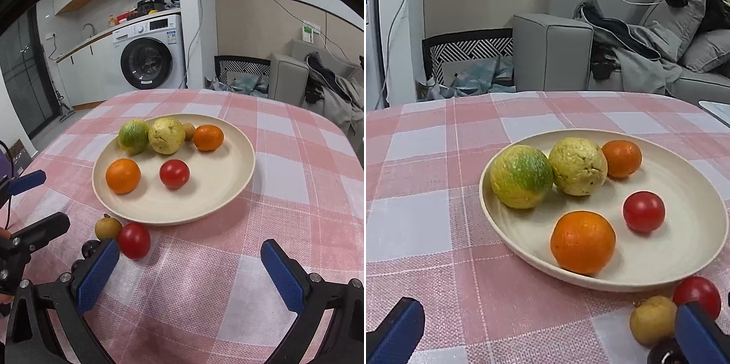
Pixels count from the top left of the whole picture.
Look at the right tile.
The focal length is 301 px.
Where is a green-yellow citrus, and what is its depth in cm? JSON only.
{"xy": [522, 175], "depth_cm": 20.4}
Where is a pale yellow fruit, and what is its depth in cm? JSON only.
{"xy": [578, 167], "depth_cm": 22.0}
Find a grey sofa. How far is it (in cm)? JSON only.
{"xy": [703, 84], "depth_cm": 121.4}
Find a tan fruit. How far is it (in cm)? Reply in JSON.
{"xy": [652, 319], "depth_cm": 14.3}
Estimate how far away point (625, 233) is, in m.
0.221
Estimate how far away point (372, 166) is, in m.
0.283
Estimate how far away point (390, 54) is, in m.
1.002
